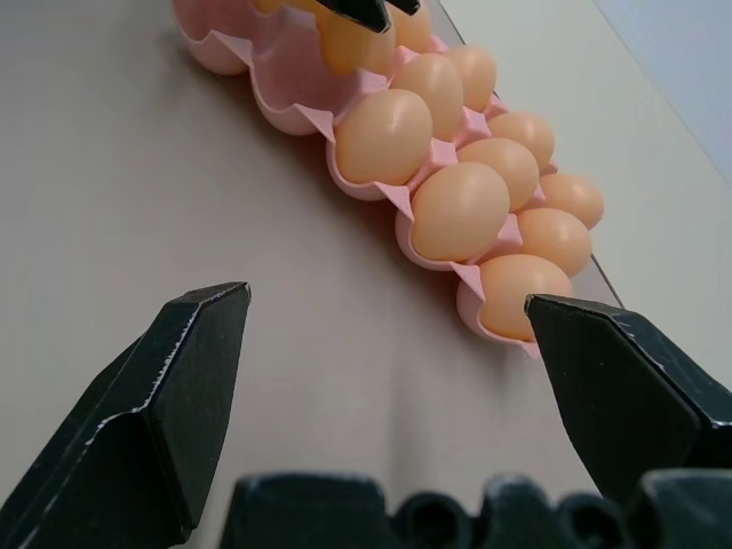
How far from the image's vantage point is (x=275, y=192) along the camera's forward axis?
19.8 centimetres

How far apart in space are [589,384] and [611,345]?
1.1 centimetres

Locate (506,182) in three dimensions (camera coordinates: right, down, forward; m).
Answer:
(0.068, -0.043, 0.211)

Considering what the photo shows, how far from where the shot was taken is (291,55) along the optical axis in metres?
0.207

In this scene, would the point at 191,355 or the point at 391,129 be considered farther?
the point at 391,129

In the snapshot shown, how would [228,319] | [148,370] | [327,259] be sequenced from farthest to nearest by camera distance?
[327,259] → [228,319] → [148,370]

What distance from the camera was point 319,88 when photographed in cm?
21.5

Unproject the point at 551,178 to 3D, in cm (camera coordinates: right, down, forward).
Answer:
(10.7, -5.3, 25.2)

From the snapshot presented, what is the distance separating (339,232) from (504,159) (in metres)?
0.087

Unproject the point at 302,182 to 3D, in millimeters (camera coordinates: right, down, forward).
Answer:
(-27, -42, 209)

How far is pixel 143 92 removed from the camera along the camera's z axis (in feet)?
0.611

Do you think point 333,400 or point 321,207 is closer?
point 333,400

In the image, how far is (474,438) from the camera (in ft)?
0.607

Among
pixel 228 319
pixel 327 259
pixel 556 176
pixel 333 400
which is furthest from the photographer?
pixel 556 176

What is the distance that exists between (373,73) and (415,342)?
12.6cm

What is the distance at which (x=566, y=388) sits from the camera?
0.088 metres

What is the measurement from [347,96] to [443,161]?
0.174 feet

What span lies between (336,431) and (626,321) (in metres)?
0.110

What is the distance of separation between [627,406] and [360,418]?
0.109 meters

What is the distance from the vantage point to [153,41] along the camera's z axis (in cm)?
20.2

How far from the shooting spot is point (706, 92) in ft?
1.749

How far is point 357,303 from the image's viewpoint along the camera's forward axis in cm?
19.0

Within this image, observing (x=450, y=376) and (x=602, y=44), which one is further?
(x=602, y=44)
